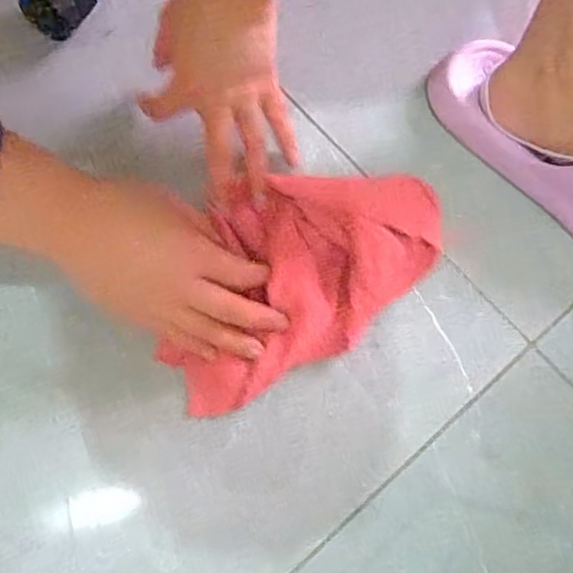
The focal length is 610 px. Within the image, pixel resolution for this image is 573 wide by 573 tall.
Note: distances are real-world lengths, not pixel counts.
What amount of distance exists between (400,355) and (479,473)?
99mm

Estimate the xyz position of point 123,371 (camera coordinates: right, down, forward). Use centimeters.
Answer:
(-11.9, 6.2, 44.9)

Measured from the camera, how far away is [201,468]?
438 mm

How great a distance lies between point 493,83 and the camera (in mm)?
474

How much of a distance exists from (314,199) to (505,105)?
0.533 ft

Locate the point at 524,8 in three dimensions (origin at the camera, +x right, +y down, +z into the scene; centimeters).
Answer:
(20.9, -24.4, 54.3)

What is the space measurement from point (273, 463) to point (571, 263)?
0.892 ft

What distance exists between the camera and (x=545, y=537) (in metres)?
0.42

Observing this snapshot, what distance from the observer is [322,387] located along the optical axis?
0.45 m

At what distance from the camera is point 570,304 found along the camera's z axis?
0.47 metres

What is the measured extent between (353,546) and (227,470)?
10.1cm

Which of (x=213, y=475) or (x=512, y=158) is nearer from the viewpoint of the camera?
(x=213, y=475)

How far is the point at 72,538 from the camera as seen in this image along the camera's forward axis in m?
0.43

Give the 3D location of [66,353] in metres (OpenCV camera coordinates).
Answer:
(-0.164, 0.050, 0.457)

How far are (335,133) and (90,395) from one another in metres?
0.28

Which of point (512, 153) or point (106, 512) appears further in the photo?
point (512, 153)

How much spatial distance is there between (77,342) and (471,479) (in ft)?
0.99

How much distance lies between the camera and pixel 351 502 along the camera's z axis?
0.43m

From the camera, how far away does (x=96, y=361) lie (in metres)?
0.45

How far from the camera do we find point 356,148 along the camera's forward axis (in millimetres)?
501
